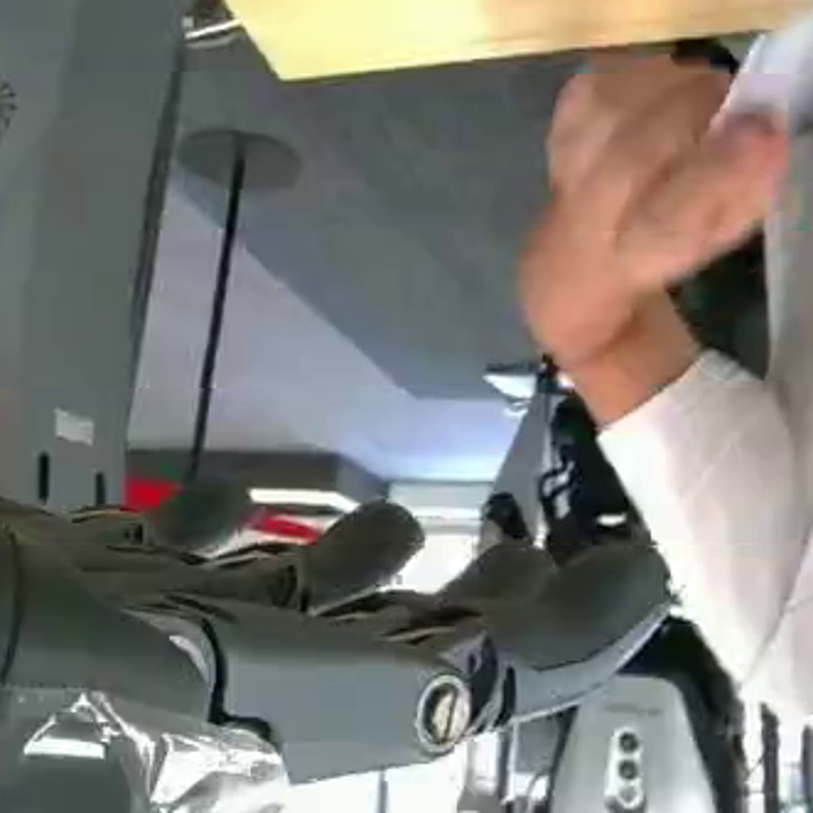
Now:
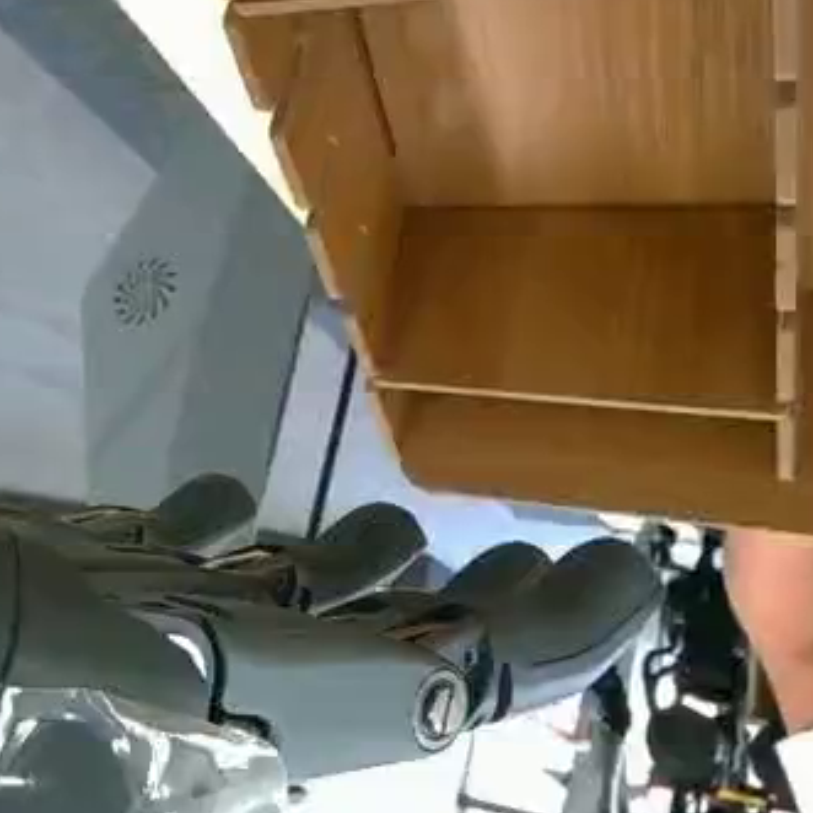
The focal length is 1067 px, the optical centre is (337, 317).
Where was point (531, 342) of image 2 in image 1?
out of view
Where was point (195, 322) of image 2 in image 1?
[41, 138]
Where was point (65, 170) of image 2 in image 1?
out of view
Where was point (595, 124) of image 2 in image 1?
out of view
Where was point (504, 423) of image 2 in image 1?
out of view
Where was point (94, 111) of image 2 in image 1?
out of view
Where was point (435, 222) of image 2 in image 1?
out of view
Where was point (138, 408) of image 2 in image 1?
out of view
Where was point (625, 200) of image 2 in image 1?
out of view
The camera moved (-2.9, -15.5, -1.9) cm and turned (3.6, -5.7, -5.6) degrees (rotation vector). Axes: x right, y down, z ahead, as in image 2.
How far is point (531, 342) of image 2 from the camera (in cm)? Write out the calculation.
Same point in image 1: out of view, so can't triangulate
Estimated depth ≈ 24.9 cm
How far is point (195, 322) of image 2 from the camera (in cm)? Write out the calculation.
Same point in image 1: (41, 138)
Lens distortion: small
Without the rotation = (41, 138) rotated by (-3.6, 5.7, 5.6) degrees = (170, 187)
Shift in y = 187 − 322 = -135 px
Pixels from centre = 187 − 317 = -130 px
Depth = (focal length × move down − pixels from centre × move ahead) / shift = (1067 × (-15.5) − (-130) × (-1.9)) / (-135) = (-16538.5 − 247) / (-135) = -16785.5 / (-135) = 124.3 cm
